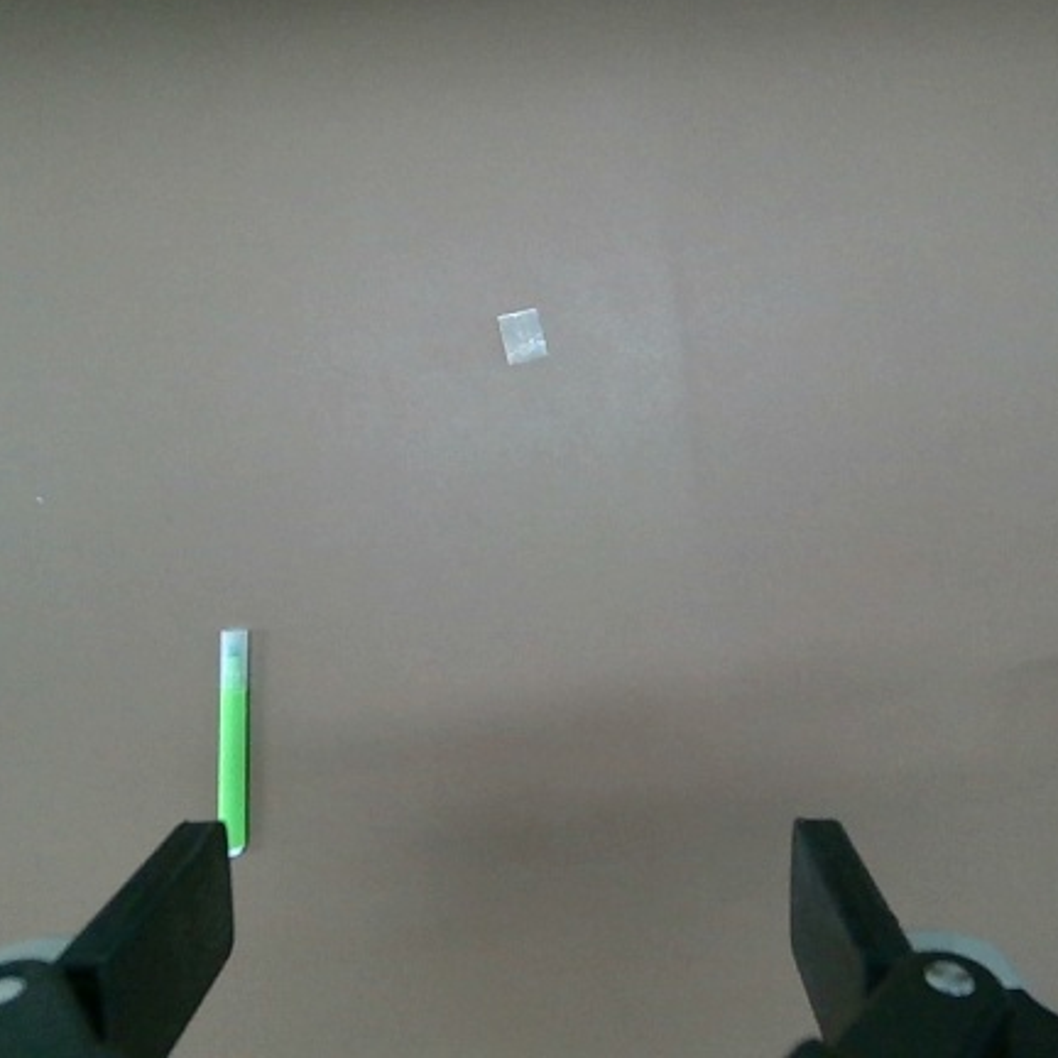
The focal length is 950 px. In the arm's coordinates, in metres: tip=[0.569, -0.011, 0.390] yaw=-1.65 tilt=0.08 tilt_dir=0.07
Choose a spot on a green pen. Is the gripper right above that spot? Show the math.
Green pen: pixel (236, 640)
Spot straight below the gripper: (566, 578)
Gap right in the image ≈ -0.197 m
Gap up in the image ≈ -0.034 m
Image right, in the arm's axes = (cos(yaw), sin(yaw)) = (cos(-1.65), sin(-1.65)) = (-0.079, -0.997)
Image up, in the arm's axes = (-sin(yaw), cos(yaw)) = (0.997, -0.079)
Move = gap right × image right + gap up × image up = -0.197 × (-0.079, -0.997) + (-0.034) × (0.997, -0.079) = (-0.018, 0.199) m
Goal = tip + move = (0.569, -0.011) + (-0.018, 0.199) = (0.551, 0.188) m
Length of the move = √((-0.018)² + 0.199²) = 0.200 m
Lined up (within 0.02 m)? 0.200 ≥ 0.02, so no
